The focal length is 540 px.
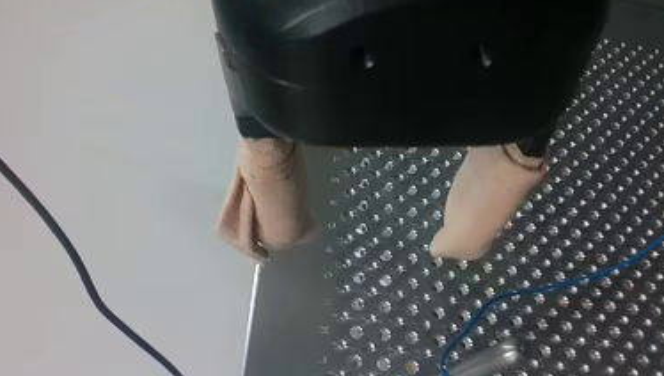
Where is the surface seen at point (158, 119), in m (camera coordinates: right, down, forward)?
(-0.138, -0.055, 0.438)

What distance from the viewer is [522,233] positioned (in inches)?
17.00

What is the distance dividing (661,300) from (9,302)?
479mm

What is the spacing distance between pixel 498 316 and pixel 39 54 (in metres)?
0.418

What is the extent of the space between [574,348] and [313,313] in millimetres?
195

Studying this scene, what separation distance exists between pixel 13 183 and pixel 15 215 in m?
0.119

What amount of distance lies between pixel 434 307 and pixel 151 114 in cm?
26.8

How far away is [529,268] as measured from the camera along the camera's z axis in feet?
1.369

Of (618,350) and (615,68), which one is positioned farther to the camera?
(615,68)

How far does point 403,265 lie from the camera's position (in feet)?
1.320

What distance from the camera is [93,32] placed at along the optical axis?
47.0cm

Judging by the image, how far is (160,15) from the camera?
492 millimetres

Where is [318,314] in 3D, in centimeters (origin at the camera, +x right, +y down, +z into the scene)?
(-0.9, 8.9, 37.5)

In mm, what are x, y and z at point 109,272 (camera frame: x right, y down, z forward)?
(-151, 57, 373)

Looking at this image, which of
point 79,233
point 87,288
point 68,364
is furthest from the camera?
point 79,233

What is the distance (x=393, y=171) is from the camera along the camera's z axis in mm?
441

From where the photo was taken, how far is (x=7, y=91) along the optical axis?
428 mm

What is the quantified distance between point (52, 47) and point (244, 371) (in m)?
0.311

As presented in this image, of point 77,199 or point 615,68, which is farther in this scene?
point 615,68

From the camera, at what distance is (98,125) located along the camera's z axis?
42.6 cm

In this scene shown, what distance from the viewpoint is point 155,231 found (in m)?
0.391

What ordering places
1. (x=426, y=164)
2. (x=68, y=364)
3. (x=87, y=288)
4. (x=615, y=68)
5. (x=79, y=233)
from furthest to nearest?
(x=615, y=68) → (x=426, y=164) → (x=79, y=233) → (x=68, y=364) → (x=87, y=288)
